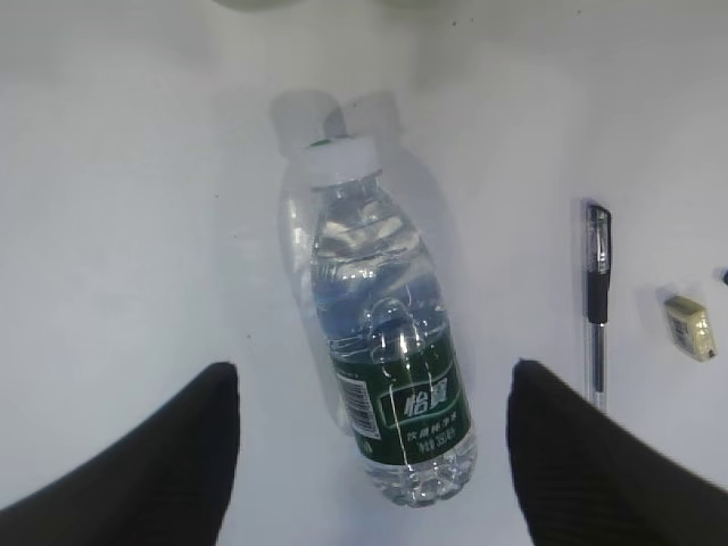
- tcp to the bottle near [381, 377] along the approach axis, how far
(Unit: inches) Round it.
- 4 in more.
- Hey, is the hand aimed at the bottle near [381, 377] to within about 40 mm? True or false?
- False
